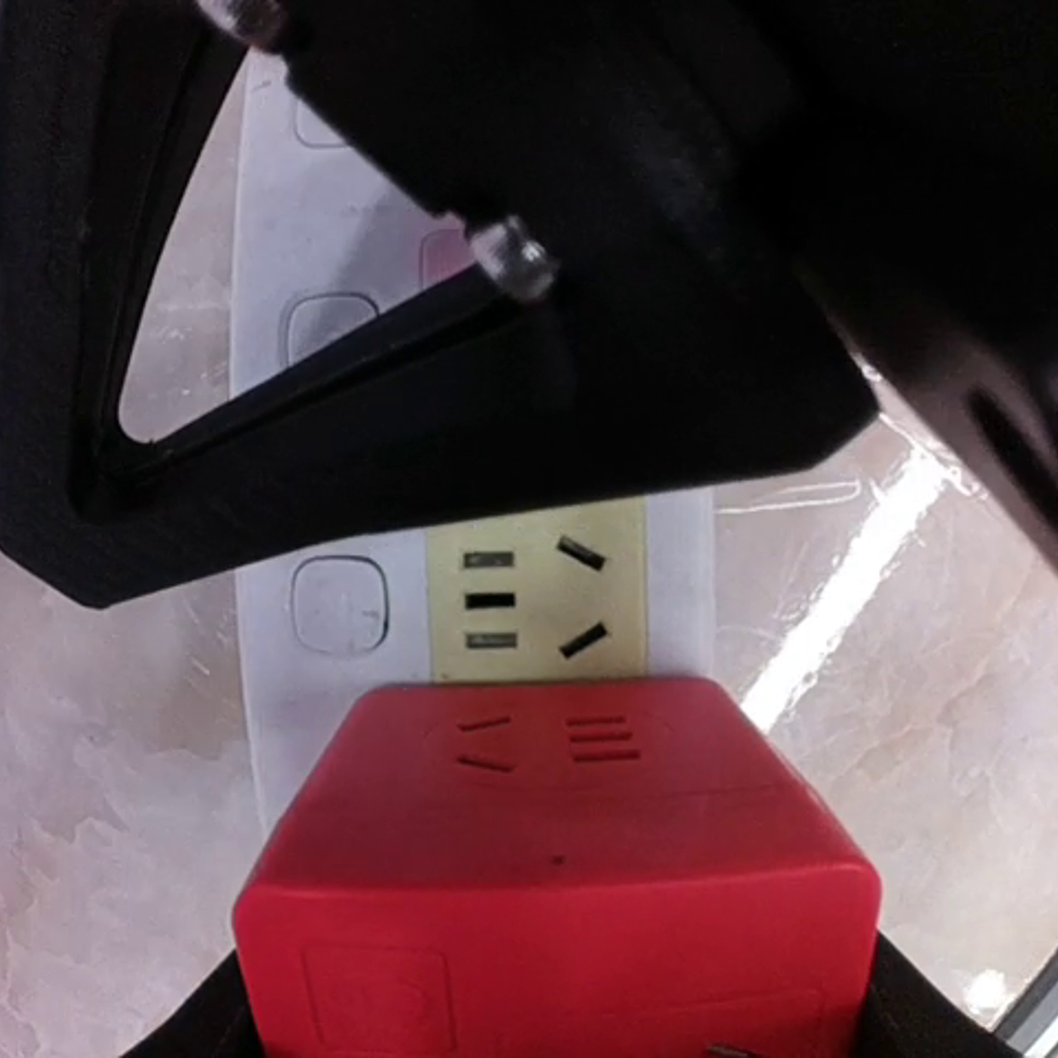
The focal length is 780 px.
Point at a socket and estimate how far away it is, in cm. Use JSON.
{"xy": [536, 596], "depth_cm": 11.6}
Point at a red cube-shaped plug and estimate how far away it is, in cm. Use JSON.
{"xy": [560, 869], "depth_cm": 6.2}
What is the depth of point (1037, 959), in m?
0.165
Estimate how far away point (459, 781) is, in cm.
8.0
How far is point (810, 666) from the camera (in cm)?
15.7
